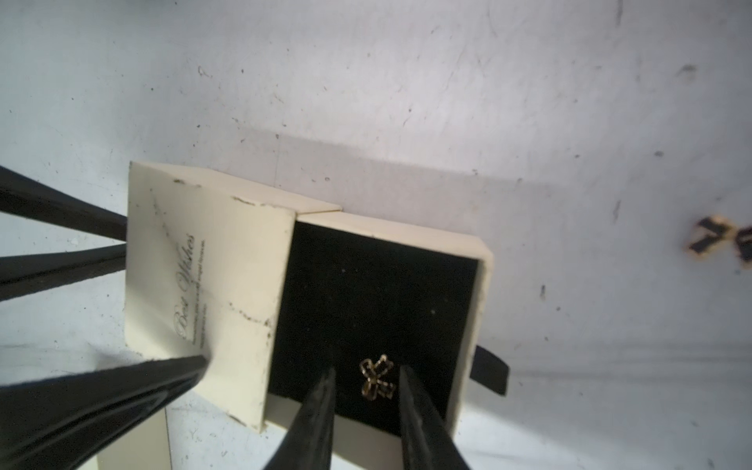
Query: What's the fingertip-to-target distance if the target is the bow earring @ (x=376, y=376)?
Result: 0.4 cm
